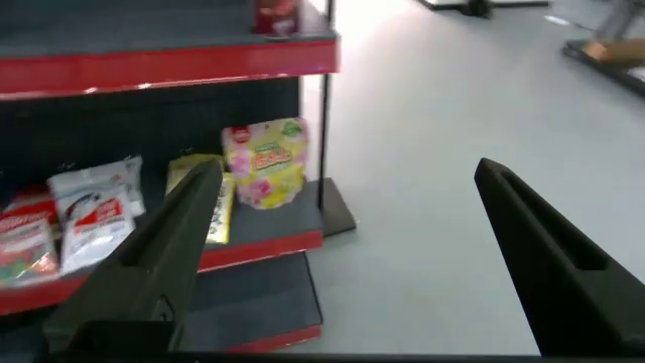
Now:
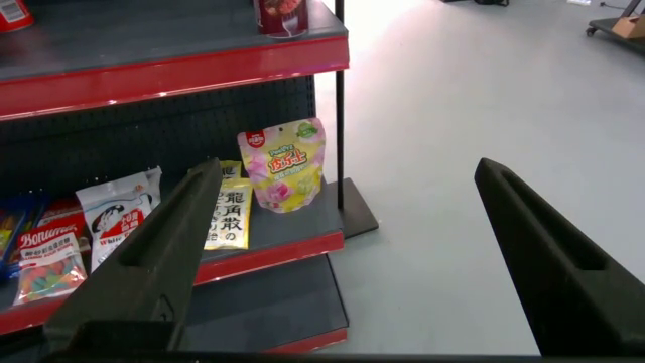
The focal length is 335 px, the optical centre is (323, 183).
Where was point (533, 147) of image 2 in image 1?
[507, 157]
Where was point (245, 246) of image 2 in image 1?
[224, 241]
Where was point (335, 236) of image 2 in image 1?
[314, 234]
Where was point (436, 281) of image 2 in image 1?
[409, 283]
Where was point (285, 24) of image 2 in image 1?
[277, 25]
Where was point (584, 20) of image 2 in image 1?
[561, 38]
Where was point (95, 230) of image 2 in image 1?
[68, 218]
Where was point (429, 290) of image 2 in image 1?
[402, 291]
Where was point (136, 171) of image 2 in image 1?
[113, 160]
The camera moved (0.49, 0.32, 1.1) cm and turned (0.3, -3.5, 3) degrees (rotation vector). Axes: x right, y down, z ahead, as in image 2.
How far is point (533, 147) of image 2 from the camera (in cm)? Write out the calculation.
In image 1: (507, 157)
Lens distortion: small
With the camera's turn undone = (507, 157) rotated by (-0.3, 3.5, -3) degrees = (533, 147)
Disparity in x = 533 - 533 = 0 px, too small to triangulate
Estimated depth ≈ 168.0 cm
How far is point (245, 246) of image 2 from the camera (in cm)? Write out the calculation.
In image 1: (224, 241)
Lens distortion: small
With the camera's turn undone = (224, 241) rotated by (-0.3, 3.5, -3) degrees = (249, 246)
Disparity in x = 249 - 245 = 4 px, too small to triangulate
Estimated depth ≈ 68.4 cm
